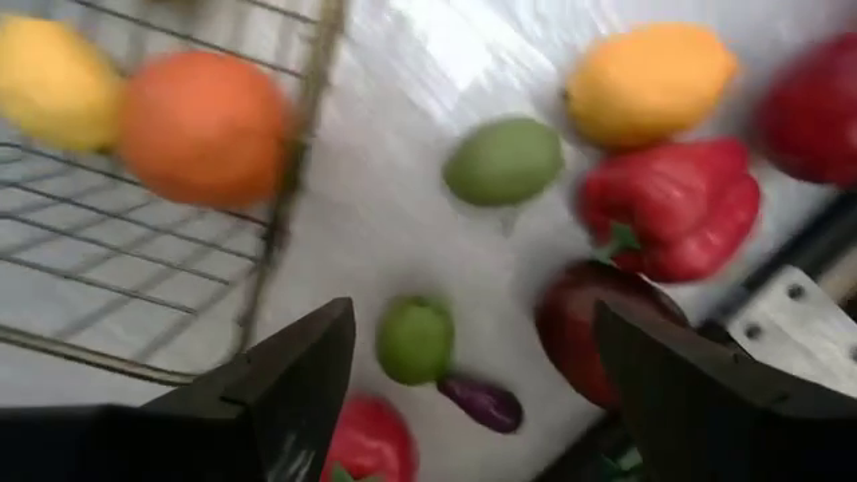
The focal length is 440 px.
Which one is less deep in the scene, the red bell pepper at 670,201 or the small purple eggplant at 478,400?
Pretty sure it's the red bell pepper.
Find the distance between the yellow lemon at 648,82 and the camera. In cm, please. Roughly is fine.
The yellow lemon at 648,82 sits about 19 cm away.
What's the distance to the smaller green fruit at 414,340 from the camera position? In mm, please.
Somewhere near 222 mm.
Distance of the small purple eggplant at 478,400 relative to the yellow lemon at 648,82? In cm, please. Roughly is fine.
18 cm or so.
